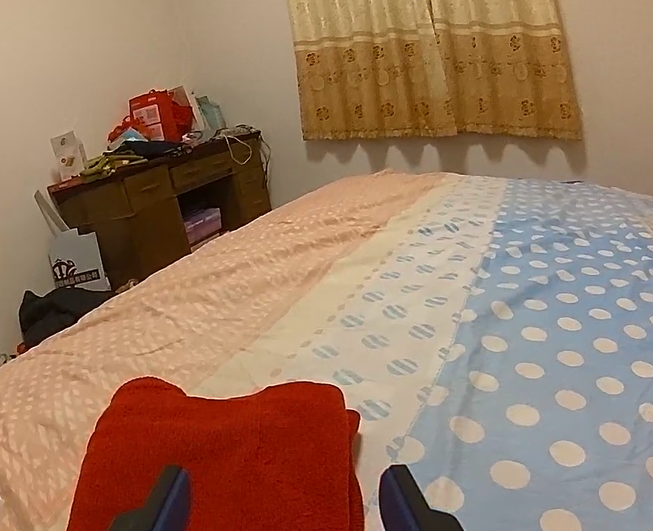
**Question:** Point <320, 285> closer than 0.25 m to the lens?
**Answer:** nope

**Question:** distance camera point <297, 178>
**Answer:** 2.61 m from the camera.

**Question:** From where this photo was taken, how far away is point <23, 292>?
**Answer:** It's about 1.68 m away.

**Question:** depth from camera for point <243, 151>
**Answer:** Roughly 2.41 m from the viewpoint.

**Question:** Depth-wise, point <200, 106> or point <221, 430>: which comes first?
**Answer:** That's point <221, 430>.

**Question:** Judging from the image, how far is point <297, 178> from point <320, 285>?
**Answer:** About 2.08 m apart.

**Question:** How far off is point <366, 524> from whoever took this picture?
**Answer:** Maybe 0.24 m.

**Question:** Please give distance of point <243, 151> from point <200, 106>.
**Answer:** I'd say 0.44 m.

